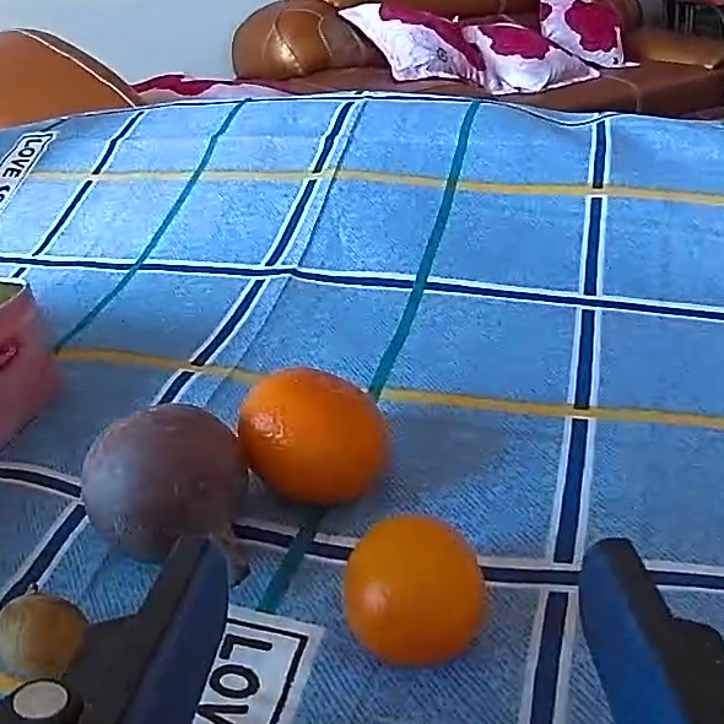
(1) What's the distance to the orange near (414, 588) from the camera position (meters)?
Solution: approx. 0.171 m
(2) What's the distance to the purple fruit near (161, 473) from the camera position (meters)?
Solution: approx. 0.192 m
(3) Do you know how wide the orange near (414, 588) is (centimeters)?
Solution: approx. 3.4 cm
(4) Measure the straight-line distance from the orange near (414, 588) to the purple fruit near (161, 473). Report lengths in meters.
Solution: approx. 0.074 m
